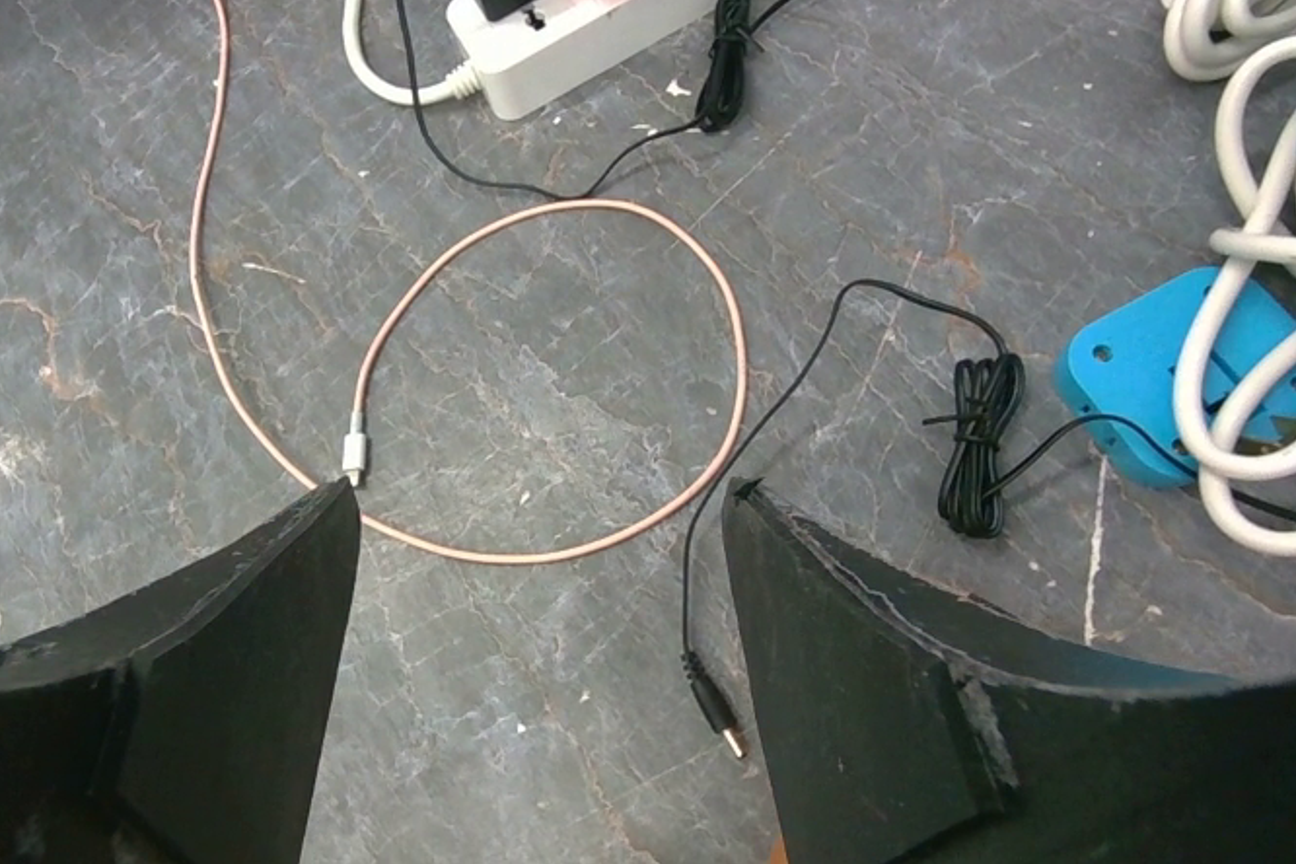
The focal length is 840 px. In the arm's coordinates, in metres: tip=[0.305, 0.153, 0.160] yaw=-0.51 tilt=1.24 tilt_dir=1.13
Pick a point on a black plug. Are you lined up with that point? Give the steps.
Black plug: pixel (709, 697)
Spot straight below the gripper: (627, 600)
Gap right in the picture: about 0.026 m
Gap up in the picture: about -0.031 m
Picture right, in the arm's axes = (cos(yaw), sin(yaw)) = (cos(-0.51), sin(-0.51)) = (0.873, -0.488)
Picture up, in the arm's axes = (-sin(yaw), cos(yaw)) = (0.488, 0.873)
Move = gap right * picture right + gap up * picture up = 0.026 * (0.873, -0.488) + (-0.031) * (0.488, 0.873) = (0.008, -0.040) m
Goal = tip + move = (0.305, 0.153) + (0.008, -0.040) = (0.313, 0.113) m
Length of the move = sqrt(0.008^2 + (-0.040)^2) = 0.041 m
Lined up (within 0.02 m)? 0.041 >= 0.02, so no
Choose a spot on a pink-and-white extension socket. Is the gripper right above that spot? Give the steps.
Pink-and-white extension socket: pixel (538, 51)
Spot straight below the gripper: (627, 600)
Gap right in the picture: about -0.026 m
Gap up in the picture: about 0.215 m
Picture right, in the arm's axes = (cos(yaw), sin(yaw)) = (cos(-0.51), sin(-0.51)) = (0.873, -0.488)
Picture up, in the arm's axes = (-sin(yaw), cos(yaw)) = (0.488, 0.873)
Move = gap right * picture right + gap up * picture up = -0.026 * (0.873, -0.488) + 0.215 * (0.488, 0.873) = (0.082, 0.200) m
Goal = tip + move = (0.305, 0.153) + (0.082, 0.200) = (0.387, 0.353) m
Length of the move = sqrt(0.082^2 + 0.200^2) = 0.216 m
Lined up (within 0.02 m)? 0.216 >= 0.02, so no
